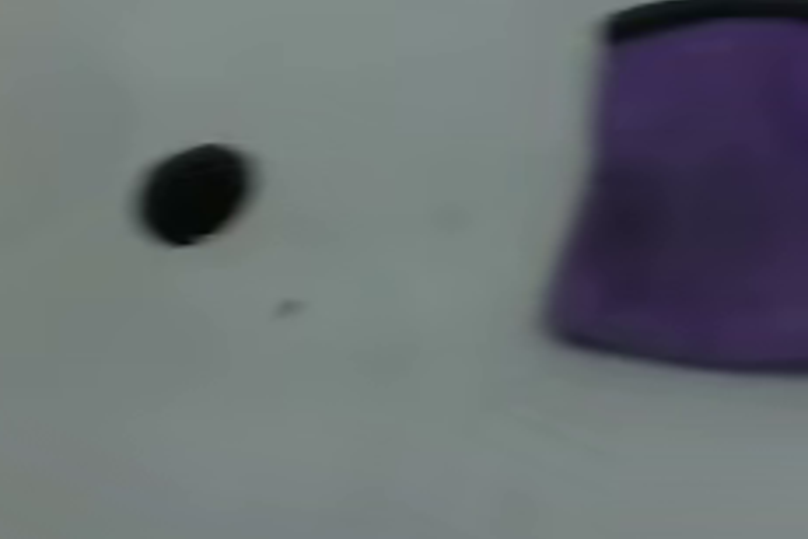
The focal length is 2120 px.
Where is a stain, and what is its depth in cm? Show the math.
Location: (197, 194)
Endpoints: (138, 222), (254, 165)
Span in the image = sqrt((254 - 138)^2 + (222 - 165)^2) = 129 px
Physical span: about 2.8 cm
Depth = focal length * physical span / span in the image = 2120 * 2.8 / 129 = 46.0 cm
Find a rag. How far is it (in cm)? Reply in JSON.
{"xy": [760, 187], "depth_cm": 41.9}
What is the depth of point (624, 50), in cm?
44.8
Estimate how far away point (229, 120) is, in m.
0.47
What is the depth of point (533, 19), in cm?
46.5
